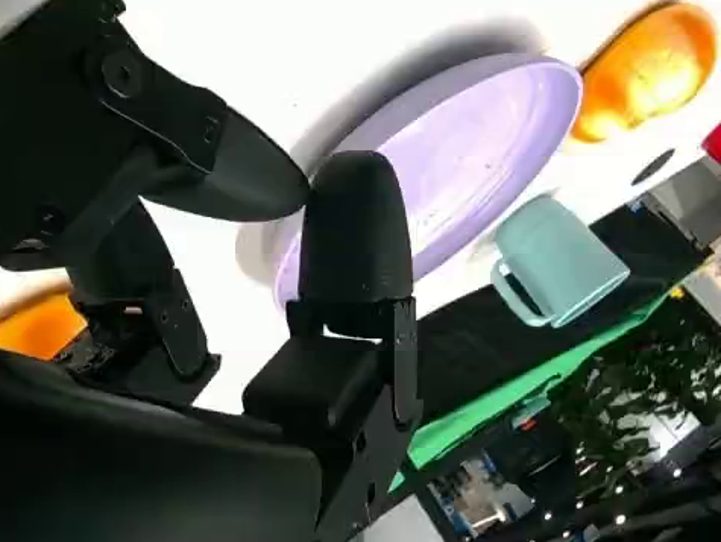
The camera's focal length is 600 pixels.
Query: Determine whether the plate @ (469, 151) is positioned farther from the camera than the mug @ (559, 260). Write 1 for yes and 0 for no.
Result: 0
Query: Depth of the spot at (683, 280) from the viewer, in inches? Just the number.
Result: 47.1
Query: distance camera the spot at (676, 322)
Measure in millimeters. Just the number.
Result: 3560
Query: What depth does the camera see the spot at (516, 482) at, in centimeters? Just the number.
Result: 352.8
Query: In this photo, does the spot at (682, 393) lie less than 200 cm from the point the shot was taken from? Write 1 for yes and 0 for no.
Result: 0
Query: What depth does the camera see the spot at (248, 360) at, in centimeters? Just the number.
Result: 42.7
